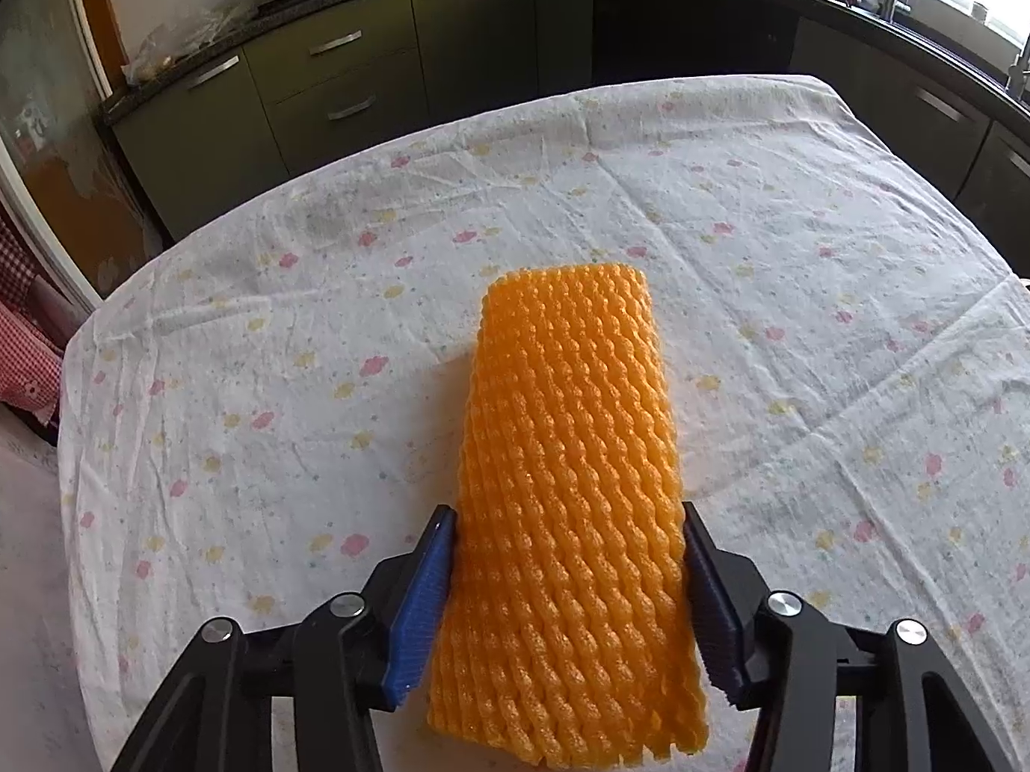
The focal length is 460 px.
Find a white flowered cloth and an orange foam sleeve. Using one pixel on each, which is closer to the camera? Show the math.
White flowered cloth: pixel (892, 429), depth ~ 14.1 cm
Orange foam sleeve: pixel (563, 652), depth ~ 8.2 cm
Comparison: 8.2 < 14.1
Closer: orange foam sleeve
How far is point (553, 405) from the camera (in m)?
0.113
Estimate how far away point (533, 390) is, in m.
0.116
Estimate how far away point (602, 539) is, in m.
0.095
